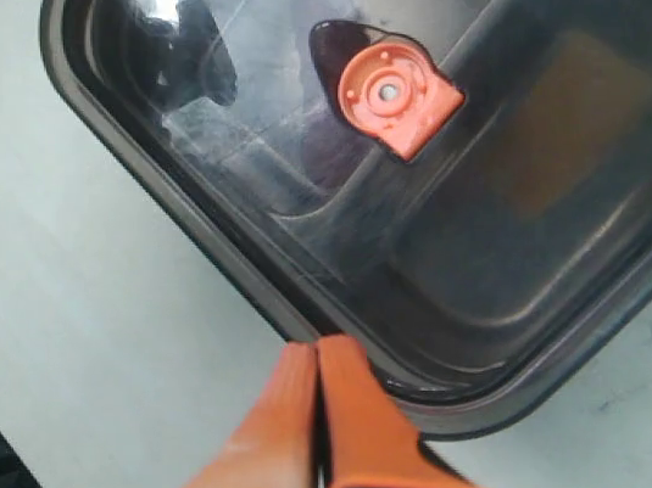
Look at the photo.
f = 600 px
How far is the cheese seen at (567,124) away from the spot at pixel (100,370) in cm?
24.3 centimetres
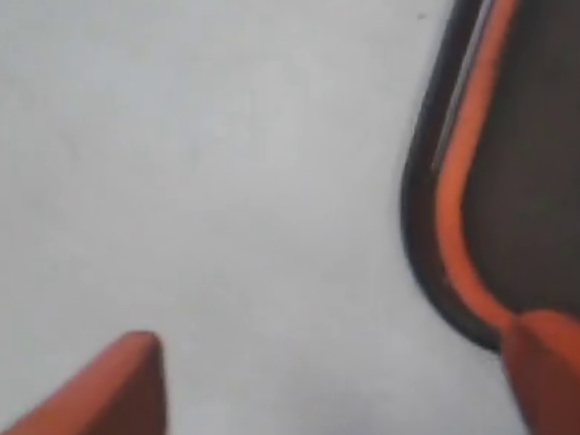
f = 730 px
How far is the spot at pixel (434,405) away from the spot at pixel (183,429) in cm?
6.6 centimetres
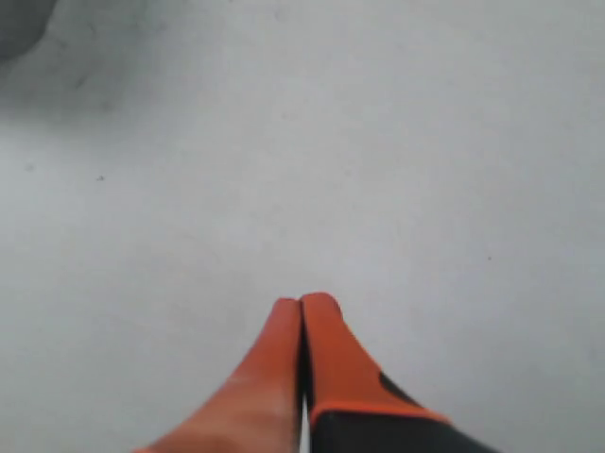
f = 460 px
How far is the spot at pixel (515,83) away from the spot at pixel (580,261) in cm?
11.0 centimetres
